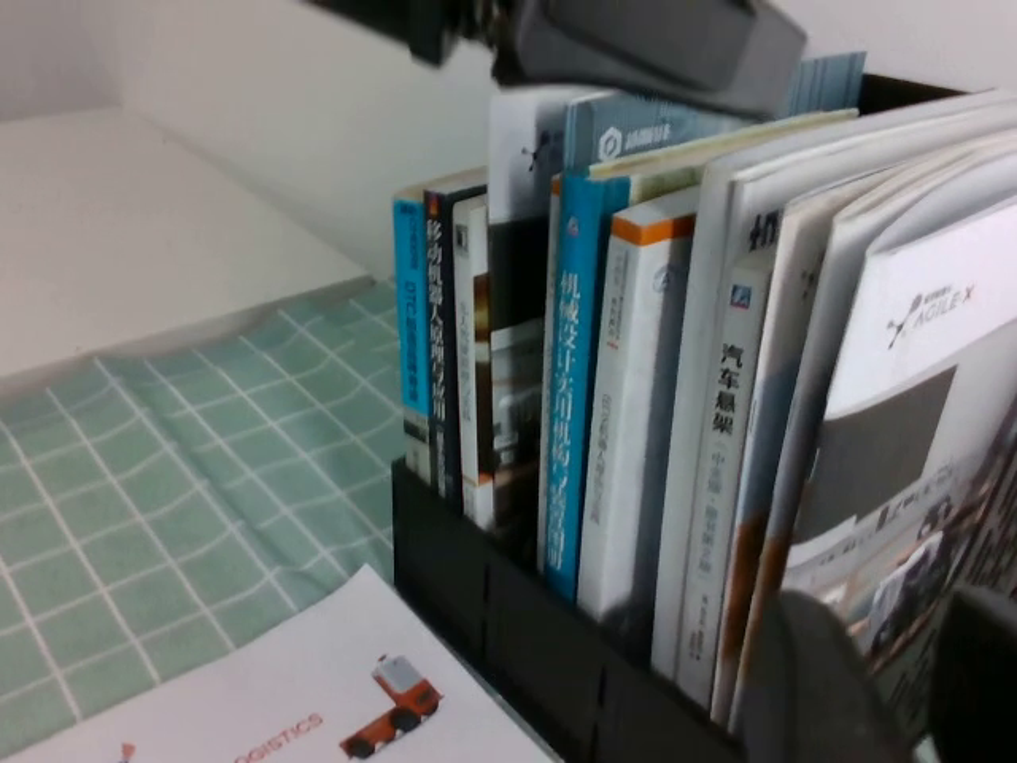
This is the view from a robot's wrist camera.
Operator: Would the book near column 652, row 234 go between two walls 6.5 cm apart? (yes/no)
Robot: Yes.
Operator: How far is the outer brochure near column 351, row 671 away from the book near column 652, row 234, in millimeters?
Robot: About 290 mm.
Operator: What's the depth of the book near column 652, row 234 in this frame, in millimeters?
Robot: About 338 mm.
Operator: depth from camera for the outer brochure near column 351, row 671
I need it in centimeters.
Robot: About 50.2 cm.
